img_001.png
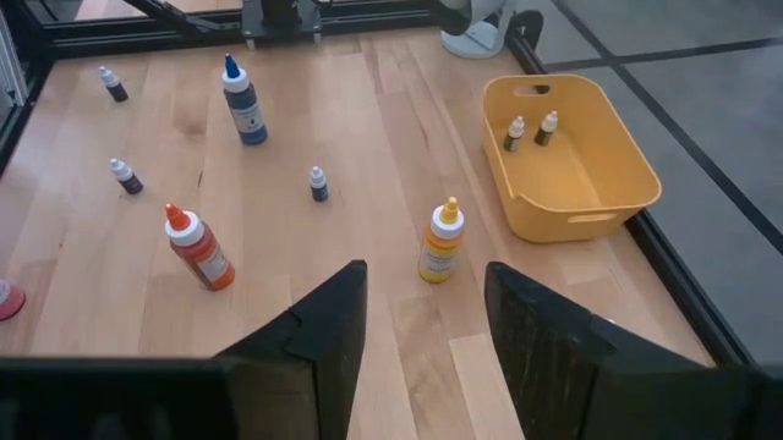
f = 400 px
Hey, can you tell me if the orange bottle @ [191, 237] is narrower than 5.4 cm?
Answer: Yep
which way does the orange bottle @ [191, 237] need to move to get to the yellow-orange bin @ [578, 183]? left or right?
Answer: Right
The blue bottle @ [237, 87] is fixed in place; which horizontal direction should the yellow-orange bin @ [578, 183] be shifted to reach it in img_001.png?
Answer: Left
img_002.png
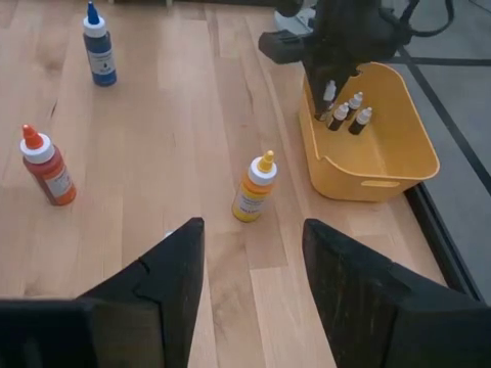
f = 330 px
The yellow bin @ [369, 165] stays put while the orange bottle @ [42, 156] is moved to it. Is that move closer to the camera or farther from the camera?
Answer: Farther
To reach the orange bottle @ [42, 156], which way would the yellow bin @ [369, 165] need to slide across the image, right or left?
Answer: Left
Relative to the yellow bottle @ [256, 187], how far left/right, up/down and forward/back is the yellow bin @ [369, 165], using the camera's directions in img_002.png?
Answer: Right by 17.8 cm / up by 3.0 cm / forward by 13.4 cm
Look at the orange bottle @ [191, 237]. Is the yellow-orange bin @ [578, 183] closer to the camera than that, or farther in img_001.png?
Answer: Farther
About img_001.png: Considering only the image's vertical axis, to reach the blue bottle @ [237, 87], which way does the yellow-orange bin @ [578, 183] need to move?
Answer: Up
